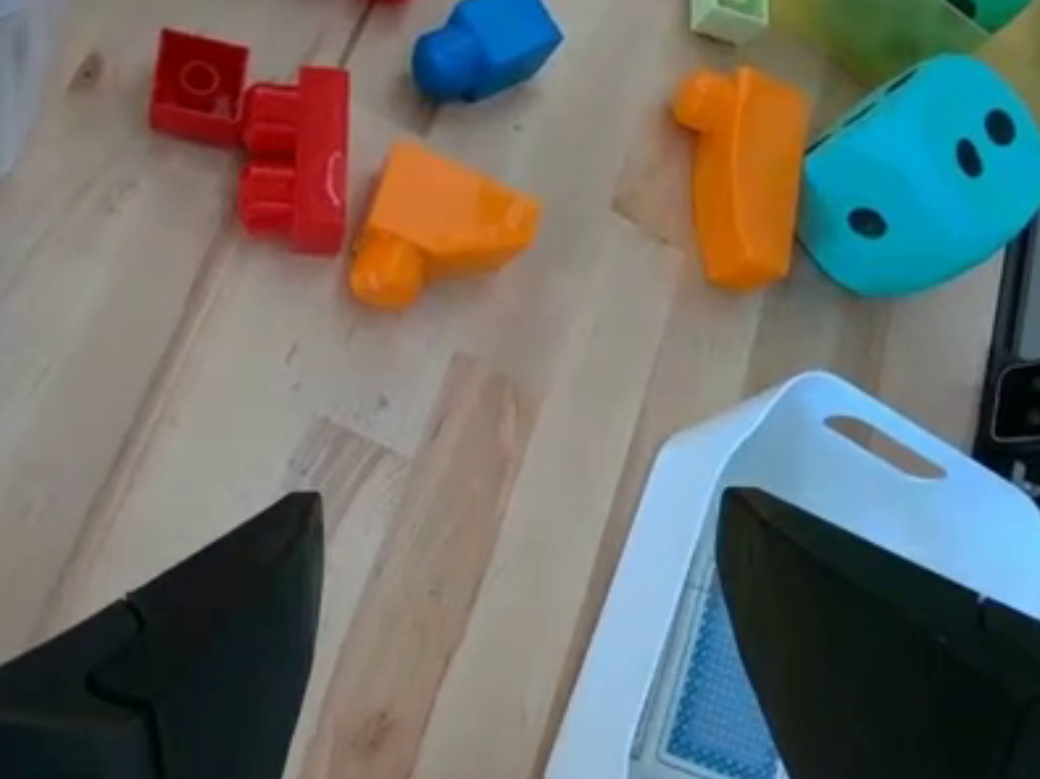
[request] If the photo is rotated 90 degrees clockwise, which ends up farther left: the blue block at (498, 38) or the teal die at (930, 159)?
[reply] The teal die.
[request] Suppose the blue block at (498, 38) is rotated so it points at the teal die at (930, 159). Does it then point right or left in the camera's view?
[reply] Right.
[request] To put the red block at (293, 182) at the image centre by turning the camera, should the camera turn left or right?
[reply] Left.
[request] Held up as a printed transparency and seen from its printed side, which side of the teal die at (930, 159) would the blue block at (498, 38) be on, left or right?
[reply] Left.
[request] A graduated filter darkens the photo progressively toward its bottom edge. Which of the blue block at (498, 38) or the red block at (293, 182) gets darkened more?
[reply] The red block.
[request] Supposing the image were spun a quarter turn twice, would the red block at (293, 182) lie to the left or right of the orange block at (451, 222)?
[reply] Right.
